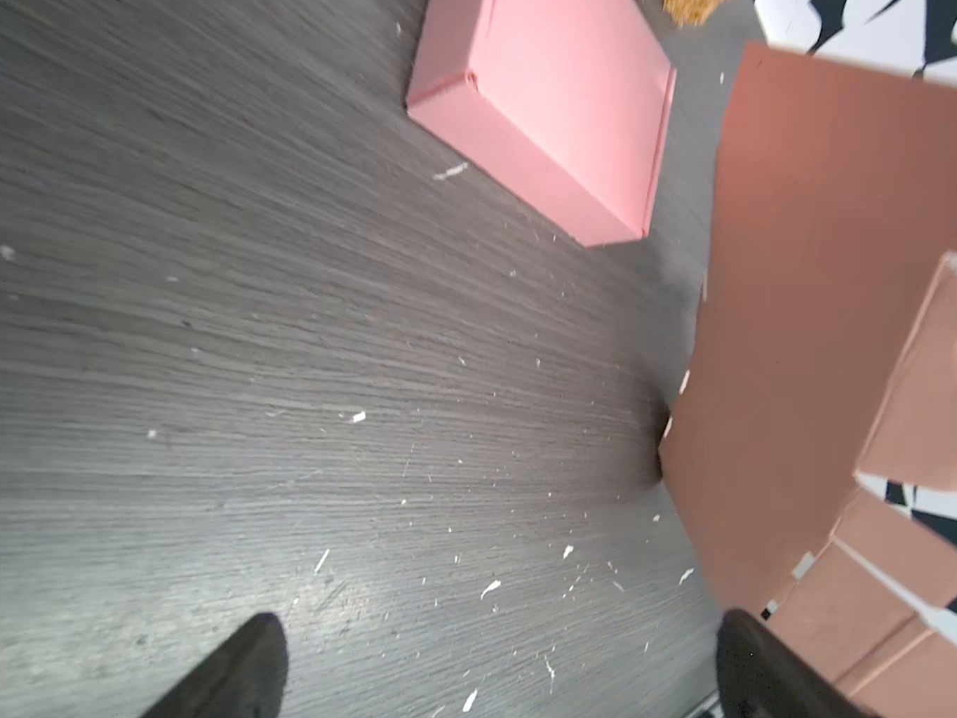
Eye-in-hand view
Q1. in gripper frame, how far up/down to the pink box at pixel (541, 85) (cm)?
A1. 10 centimetres up.

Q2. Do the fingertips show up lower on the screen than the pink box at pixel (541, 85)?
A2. Yes.

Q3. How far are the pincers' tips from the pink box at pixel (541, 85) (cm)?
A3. 20 centimetres.

